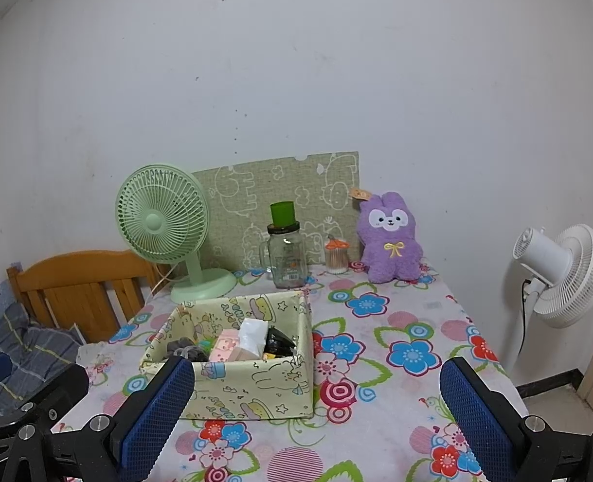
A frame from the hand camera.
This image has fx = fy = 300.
Depth reading at the point at column 284, row 423, in cm? Just the number. Answer: 30.1
How far off is the point at column 444, row 214 from whoever took this picture, in cm? Just the number. Answer: 71.2
What's the range from the camera to the point at column 353, row 400, in cm? Just the number. Answer: 32.1
In this picture, how far from the camera is the point at column 155, row 244, in cm? Just the number. Answer: 56.8
